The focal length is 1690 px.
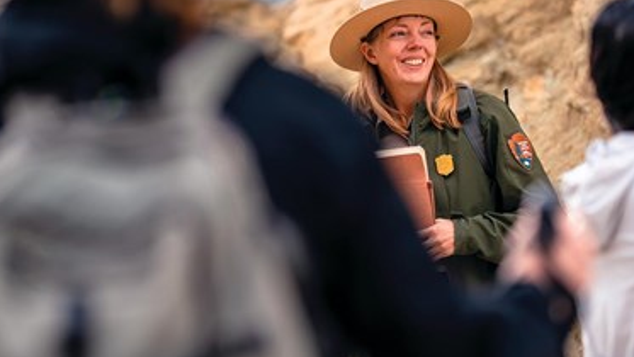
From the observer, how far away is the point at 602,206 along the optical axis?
10.3ft

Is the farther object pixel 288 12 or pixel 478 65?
pixel 288 12

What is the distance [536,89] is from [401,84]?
7.33 ft

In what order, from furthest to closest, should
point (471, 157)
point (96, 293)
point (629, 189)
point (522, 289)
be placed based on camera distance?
point (471, 157)
point (629, 189)
point (522, 289)
point (96, 293)

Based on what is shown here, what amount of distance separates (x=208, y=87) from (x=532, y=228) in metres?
0.53

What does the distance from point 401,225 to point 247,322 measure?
0.93ft

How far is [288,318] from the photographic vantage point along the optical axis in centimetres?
198

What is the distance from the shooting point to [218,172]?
194cm

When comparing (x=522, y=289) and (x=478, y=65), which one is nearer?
(x=522, y=289)

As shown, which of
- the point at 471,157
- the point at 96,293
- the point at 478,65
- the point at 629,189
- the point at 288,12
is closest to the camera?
the point at 96,293

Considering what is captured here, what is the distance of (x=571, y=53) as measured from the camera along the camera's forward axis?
7.43 m

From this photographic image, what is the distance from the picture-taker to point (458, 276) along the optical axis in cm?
516

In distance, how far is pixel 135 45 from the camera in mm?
2011

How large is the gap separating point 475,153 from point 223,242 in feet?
11.1

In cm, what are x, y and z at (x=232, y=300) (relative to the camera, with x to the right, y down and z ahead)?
(-10, 14, 194)

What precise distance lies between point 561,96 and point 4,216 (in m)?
5.68

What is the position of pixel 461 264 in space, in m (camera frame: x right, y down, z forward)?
(0.44, 0.26, 5.16)

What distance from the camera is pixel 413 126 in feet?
17.5

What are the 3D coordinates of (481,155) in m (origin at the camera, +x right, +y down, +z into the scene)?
(0.52, -0.07, 5.27)

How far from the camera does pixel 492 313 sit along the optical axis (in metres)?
2.17

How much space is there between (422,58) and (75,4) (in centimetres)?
354

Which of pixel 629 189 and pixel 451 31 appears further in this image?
pixel 451 31

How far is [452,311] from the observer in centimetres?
213
